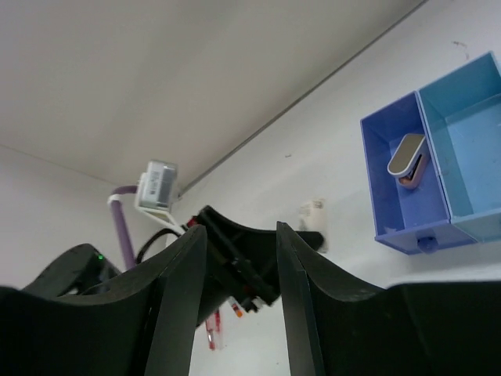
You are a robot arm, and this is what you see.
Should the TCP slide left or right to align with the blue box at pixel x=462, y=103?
Right.
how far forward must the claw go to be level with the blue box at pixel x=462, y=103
8.9 in.
